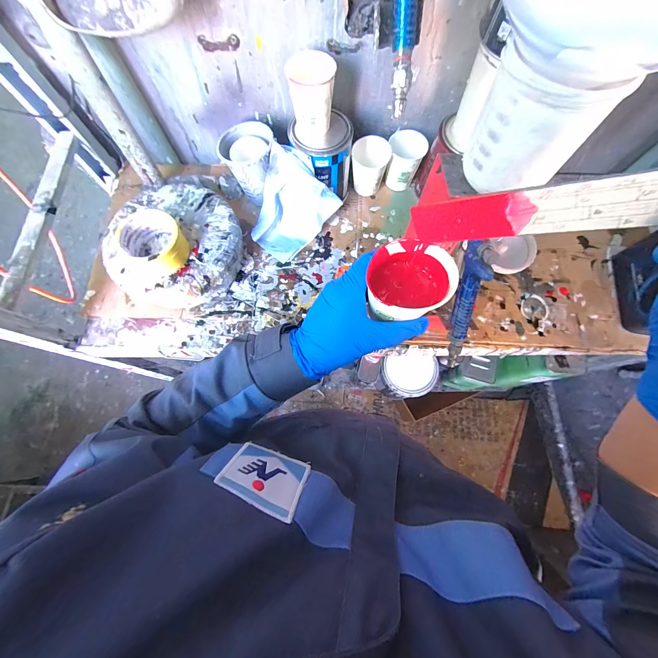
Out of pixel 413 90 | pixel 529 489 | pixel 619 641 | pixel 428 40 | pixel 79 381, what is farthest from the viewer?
pixel 79 381

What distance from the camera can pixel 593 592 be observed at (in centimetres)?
22.9

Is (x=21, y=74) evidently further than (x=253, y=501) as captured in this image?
Yes

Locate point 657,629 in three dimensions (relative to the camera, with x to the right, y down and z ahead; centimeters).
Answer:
(21.7, 19.8, 19.3)

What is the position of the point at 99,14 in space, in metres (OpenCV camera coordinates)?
(-0.266, -0.365, 0.340)

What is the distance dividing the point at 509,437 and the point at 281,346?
138.7 centimetres

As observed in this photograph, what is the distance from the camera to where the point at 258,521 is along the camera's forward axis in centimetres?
20.0

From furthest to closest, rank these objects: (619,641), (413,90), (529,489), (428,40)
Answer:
1. (529,489)
2. (413,90)
3. (428,40)
4. (619,641)

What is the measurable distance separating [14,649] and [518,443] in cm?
155.1

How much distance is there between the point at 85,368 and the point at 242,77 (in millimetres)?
1522

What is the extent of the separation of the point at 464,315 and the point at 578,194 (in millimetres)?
245

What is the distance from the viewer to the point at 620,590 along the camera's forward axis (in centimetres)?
22.1

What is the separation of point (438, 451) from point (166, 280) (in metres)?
1.29

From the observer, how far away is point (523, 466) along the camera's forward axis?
1.28 m

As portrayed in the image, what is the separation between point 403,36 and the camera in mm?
234

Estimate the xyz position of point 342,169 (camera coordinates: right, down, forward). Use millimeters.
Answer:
(24, -288, 529)

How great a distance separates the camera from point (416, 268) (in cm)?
28.3

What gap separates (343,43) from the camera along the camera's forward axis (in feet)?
1.40

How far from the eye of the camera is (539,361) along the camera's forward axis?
76.8cm

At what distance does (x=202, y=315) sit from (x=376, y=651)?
49.3 cm

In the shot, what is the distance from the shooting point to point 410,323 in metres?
0.28

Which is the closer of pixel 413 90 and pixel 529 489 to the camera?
pixel 413 90

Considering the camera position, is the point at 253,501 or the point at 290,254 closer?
the point at 253,501
